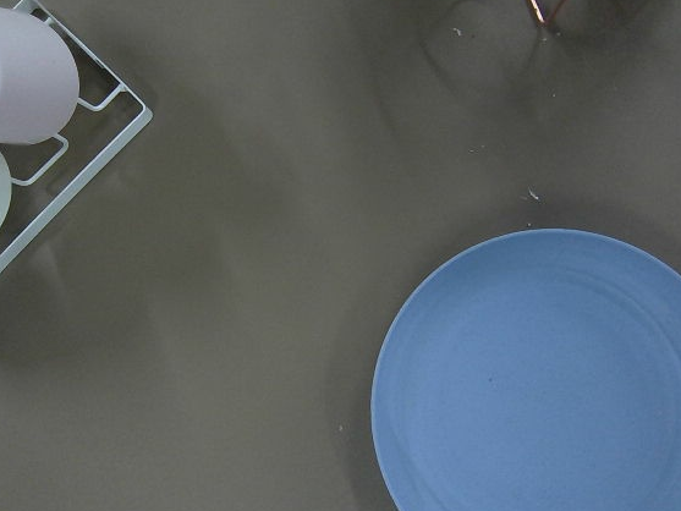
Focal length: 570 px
Measured point to point, the point at 98,36 and the blue plate seen at 553,396 are 40.4 cm apart.
As the crow flies, the point at 141,262 to the point at 131,474 is 14.3 cm.
As the crow flies, the point at 583,429 to the point at 361,419 is 14.1 cm.
The Euclidean distance from the point at 405,389 to the point at 187,202 measures 19.5 cm.
The depth of the blue plate seen at 553,396 is 36.7 cm.
